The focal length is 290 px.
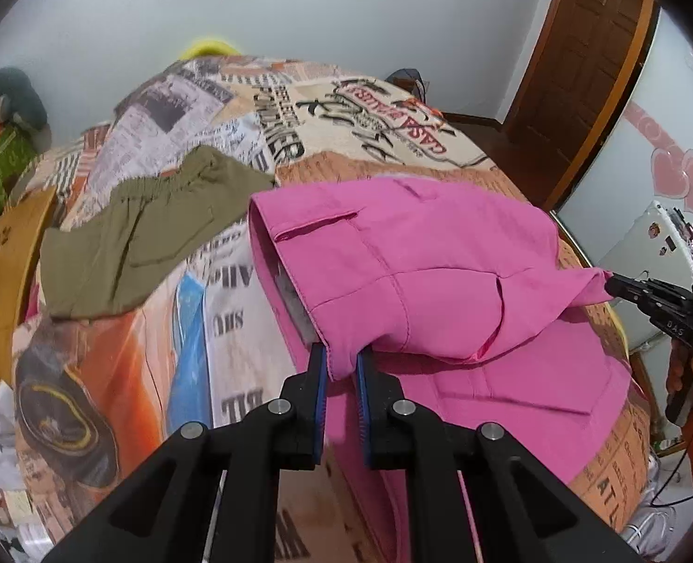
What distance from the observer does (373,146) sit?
367 millimetres

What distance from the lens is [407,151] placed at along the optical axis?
1.286 feet

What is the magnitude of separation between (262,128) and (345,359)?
423 mm

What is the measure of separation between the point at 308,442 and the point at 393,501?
7.5 cm

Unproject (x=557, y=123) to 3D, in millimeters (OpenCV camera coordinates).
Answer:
(1483, -1104, 1369)

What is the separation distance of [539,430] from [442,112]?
2.117 m

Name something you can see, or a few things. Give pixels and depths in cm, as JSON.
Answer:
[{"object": "pink pants", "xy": [416, 278], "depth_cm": 13.8}]

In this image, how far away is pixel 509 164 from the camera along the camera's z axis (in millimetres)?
1588

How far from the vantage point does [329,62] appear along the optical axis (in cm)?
115.2

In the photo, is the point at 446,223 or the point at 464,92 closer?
the point at 446,223

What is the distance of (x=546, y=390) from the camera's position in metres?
0.147

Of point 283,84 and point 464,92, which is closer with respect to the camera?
point 283,84

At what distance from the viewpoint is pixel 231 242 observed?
233mm

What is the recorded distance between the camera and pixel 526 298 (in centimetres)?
17.2

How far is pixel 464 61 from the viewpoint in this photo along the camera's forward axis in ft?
4.449

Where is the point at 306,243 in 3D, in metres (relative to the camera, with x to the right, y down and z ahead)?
(-0.021, -0.019, 0.146)

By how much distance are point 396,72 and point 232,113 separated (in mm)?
1303

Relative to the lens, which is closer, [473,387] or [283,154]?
[473,387]
